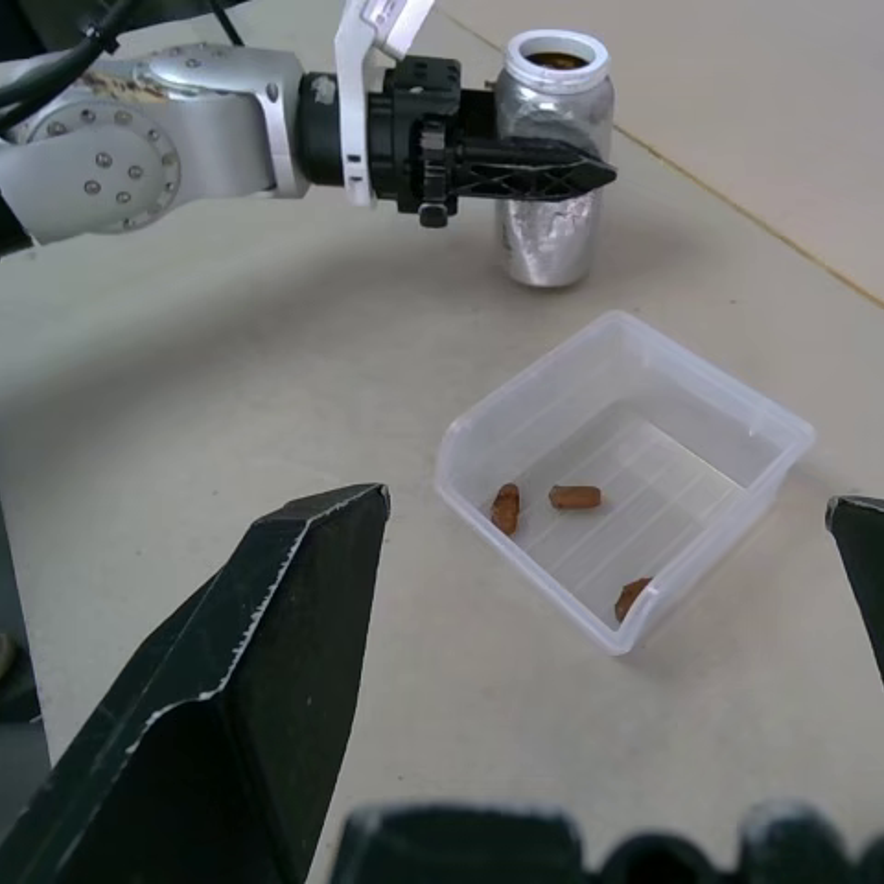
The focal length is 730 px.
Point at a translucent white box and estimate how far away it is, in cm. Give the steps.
Pixel: (763, 442)
Endpoints: (516, 566), (708, 362)
Size in the image = √((708 - 516)² + (566 - 362)²) = 280 px
Actual size ≈ 11.2 cm
Distance from the camera = focal length × actual size / size in the image = 730 × 11.2 / 280 = 29.2 cm
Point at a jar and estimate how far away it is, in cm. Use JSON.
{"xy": [553, 236], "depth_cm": 35.1}
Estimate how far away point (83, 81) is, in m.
0.273
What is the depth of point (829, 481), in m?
0.294
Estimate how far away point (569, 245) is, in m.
0.357
